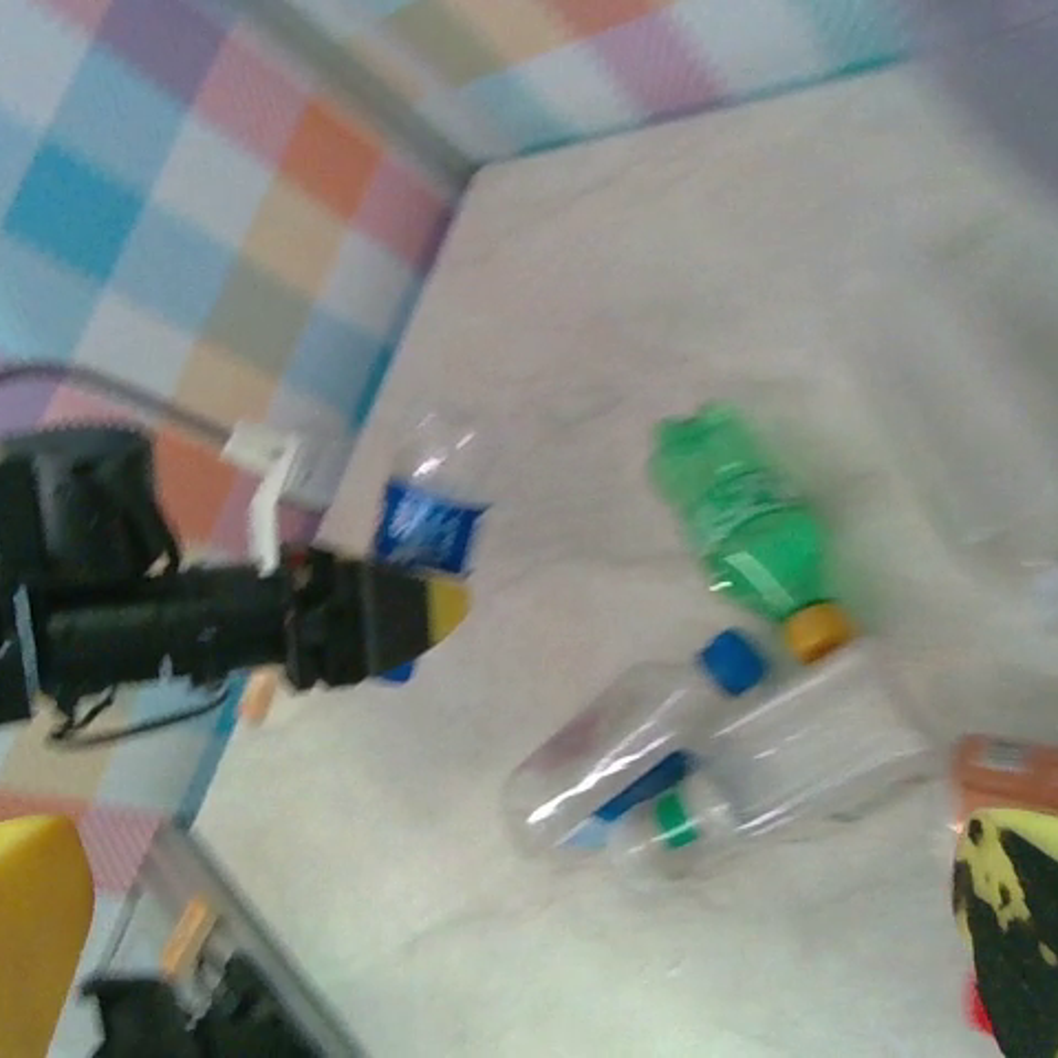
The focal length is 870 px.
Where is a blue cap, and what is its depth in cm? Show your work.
Position in the image: (732, 662)
Edge pixels: (711, 641), (755, 685)
Size in pixels = sqrt((755 - 711)^2 + (685 - 641)^2) = 62 px
Real size ≈ 2.9 cm
Depth = focal length * real size / size in pixels = 870 * 2.9 / 62 = 40.7 cm
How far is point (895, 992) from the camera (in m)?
0.36
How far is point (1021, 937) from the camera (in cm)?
8.2
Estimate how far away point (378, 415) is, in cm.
83.5
